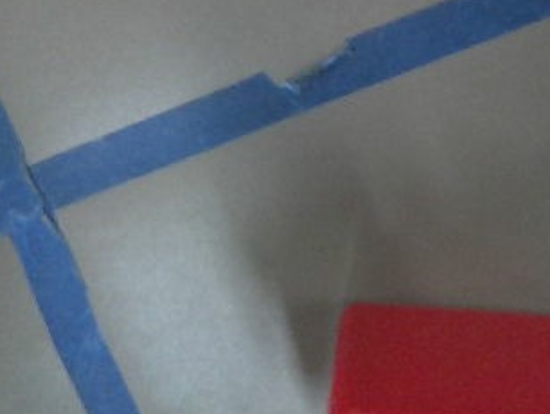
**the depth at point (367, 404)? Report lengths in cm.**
12.5cm.

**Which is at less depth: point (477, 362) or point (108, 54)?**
Point (477, 362).

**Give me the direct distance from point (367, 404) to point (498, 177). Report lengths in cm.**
5.6cm.

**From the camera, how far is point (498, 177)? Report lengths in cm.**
15.8cm.

